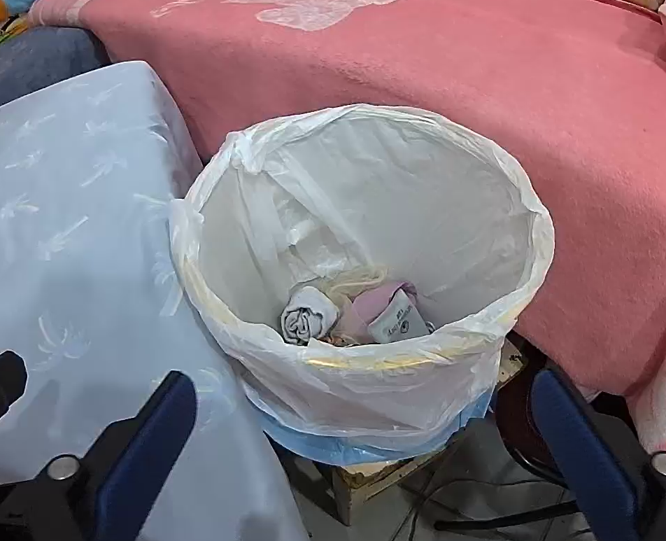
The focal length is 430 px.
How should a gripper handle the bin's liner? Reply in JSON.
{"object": "plastic liner", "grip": "gentle pinch at the rim", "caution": "thin plastic may tear, so avoid pulling hard"}
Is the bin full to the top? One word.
No
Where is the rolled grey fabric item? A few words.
Inside the lined bin
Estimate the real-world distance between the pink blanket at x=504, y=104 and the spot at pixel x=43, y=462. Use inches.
approximately 16.2 inches
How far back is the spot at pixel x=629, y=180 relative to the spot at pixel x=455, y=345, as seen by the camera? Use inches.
approximately 2.9 inches
